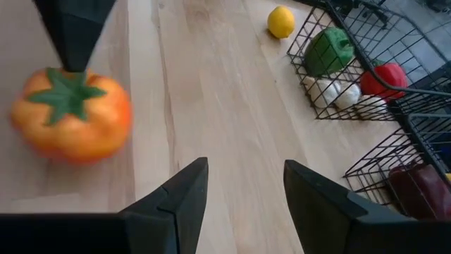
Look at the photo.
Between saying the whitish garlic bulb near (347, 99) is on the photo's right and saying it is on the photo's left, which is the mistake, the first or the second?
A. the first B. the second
B
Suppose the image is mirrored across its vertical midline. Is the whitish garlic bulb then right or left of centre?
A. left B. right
A
